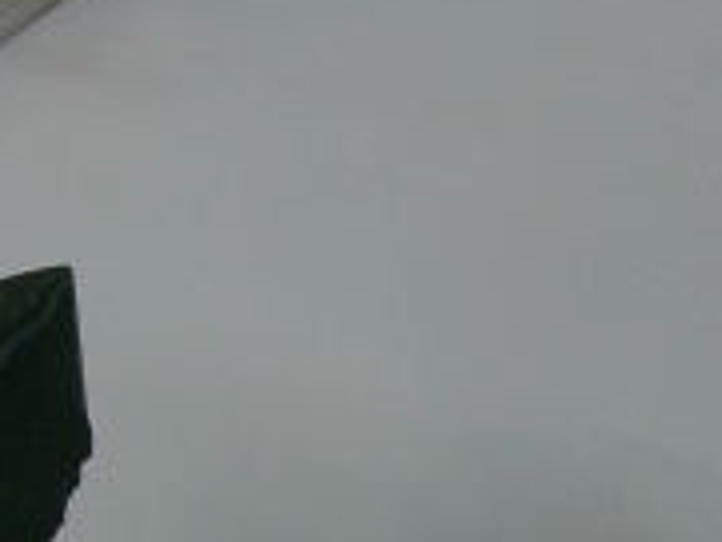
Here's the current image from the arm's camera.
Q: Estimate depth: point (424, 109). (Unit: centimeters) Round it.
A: 29 cm from the camera.
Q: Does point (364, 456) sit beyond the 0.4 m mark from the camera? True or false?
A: False
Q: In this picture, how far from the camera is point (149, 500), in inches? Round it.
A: 8 in, roughly.
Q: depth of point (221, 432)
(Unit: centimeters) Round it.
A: The camera is 21 cm from point (221, 432).
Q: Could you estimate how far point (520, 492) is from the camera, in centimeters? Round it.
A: About 19 cm.
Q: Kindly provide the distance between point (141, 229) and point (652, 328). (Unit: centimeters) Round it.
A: Somewhere around 15 cm.
